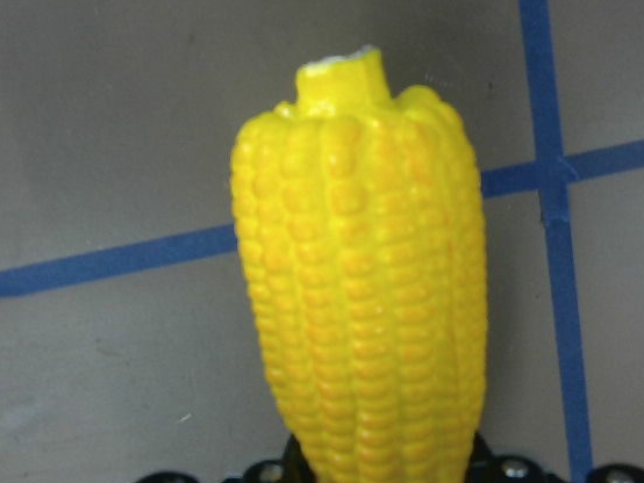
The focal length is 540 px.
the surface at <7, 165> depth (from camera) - 7 in
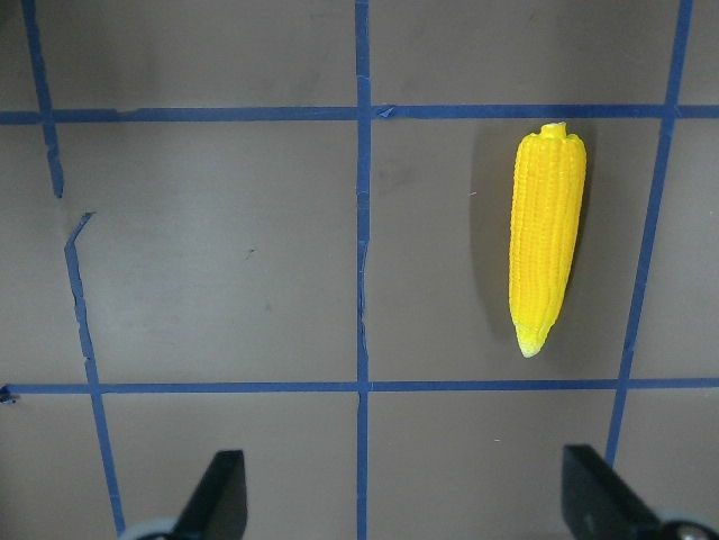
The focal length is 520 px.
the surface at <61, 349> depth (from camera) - 18 in
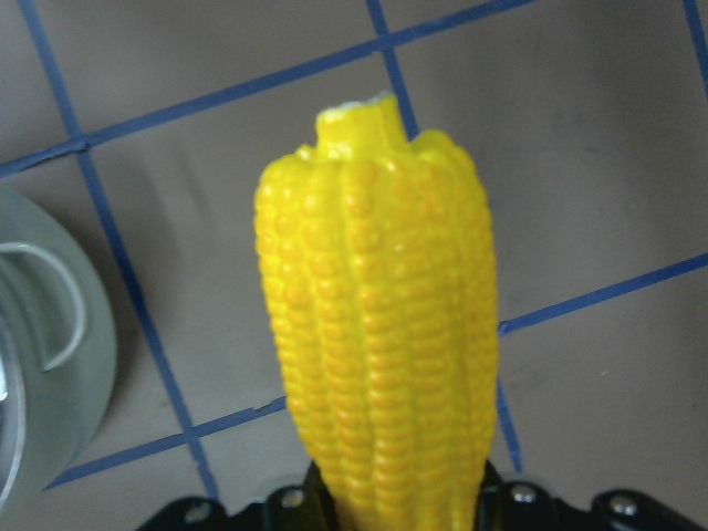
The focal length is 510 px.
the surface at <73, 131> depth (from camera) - 15 in
